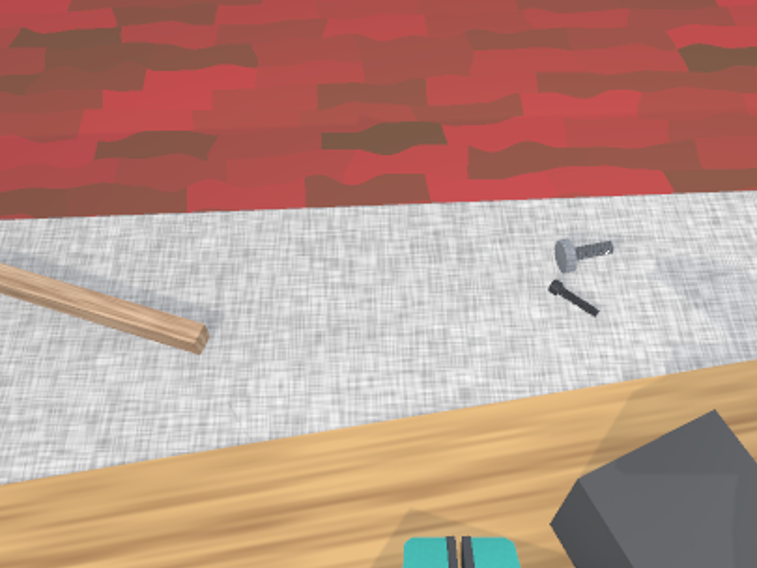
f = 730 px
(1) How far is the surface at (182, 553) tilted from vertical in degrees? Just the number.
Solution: 90
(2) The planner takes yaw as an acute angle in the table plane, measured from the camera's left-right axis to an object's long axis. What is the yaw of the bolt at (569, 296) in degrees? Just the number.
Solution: 41
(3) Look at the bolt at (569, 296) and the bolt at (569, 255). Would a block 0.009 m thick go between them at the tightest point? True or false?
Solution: False.
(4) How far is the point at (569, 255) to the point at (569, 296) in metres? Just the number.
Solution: 0.017
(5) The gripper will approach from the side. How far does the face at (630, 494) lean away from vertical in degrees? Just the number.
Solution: 90
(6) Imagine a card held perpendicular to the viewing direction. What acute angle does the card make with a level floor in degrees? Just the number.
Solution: 33
